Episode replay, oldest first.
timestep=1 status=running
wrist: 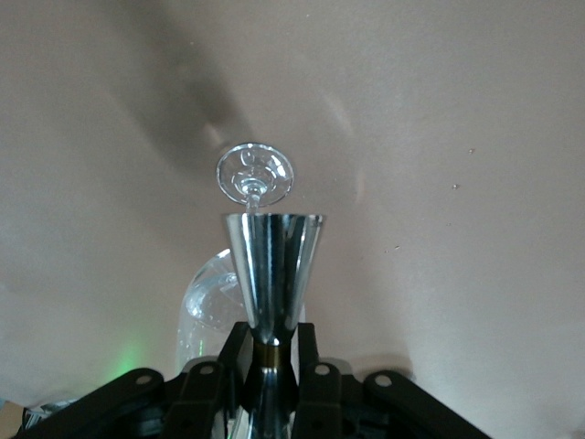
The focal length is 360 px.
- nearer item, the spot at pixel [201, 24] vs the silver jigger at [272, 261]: The silver jigger at [272, 261]
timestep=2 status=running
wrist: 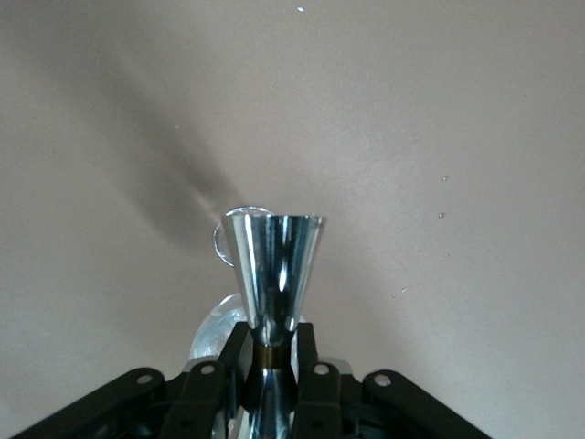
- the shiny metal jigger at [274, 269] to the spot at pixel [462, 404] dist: 52.8 centimeters
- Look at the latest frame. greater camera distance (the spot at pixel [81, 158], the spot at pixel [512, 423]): The spot at pixel [512, 423]
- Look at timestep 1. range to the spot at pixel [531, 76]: 26.1 centimeters
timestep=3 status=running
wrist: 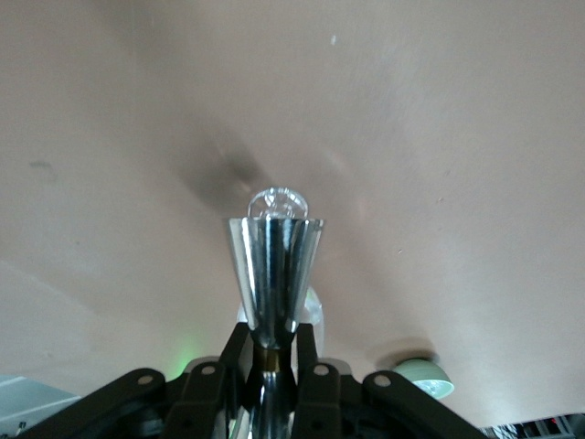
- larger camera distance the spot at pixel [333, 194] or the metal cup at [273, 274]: The spot at pixel [333, 194]
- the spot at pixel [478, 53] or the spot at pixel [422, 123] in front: The spot at pixel [478, 53]
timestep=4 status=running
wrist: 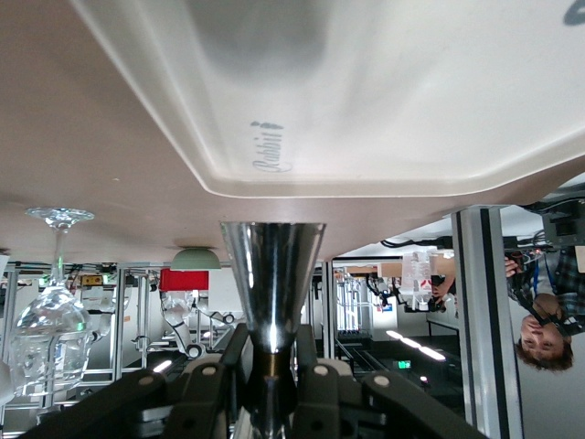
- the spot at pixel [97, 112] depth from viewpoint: 16.8 centimeters
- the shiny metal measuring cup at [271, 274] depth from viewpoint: 11.6 centimeters
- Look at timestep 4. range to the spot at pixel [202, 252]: 91.3 centimeters
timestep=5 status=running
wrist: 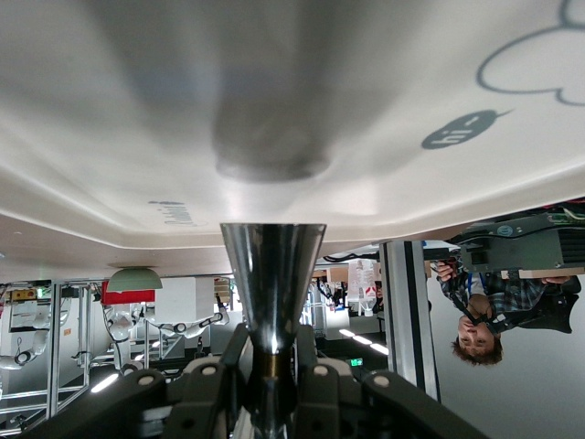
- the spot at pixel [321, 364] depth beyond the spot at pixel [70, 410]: 2.5 centimeters
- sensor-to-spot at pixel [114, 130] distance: 9.0 centimeters
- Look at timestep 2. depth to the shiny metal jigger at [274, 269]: 11.9 centimeters
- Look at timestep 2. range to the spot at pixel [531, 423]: 55.9 centimeters
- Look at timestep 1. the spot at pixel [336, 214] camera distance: 35.7 centimeters
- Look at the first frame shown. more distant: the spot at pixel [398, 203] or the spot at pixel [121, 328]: The spot at pixel [121, 328]
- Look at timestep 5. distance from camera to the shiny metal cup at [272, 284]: 11.8 centimeters
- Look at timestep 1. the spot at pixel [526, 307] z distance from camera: 49.1 centimeters
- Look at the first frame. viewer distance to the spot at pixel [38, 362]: 58.0 centimeters
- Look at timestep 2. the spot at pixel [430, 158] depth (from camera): 31.9 centimeters
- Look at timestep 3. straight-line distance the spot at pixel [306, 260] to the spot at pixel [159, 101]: 25.8 centimeters
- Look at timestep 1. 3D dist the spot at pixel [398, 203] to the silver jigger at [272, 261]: 26.0 centimeters
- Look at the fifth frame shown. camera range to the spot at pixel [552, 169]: 15.0 centimeters
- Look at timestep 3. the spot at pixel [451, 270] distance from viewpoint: 51.3 centimeters
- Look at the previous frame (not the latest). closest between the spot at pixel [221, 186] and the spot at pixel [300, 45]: The spot at pixel [300, 45]
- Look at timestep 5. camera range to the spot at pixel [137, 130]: 9.1 centimeters
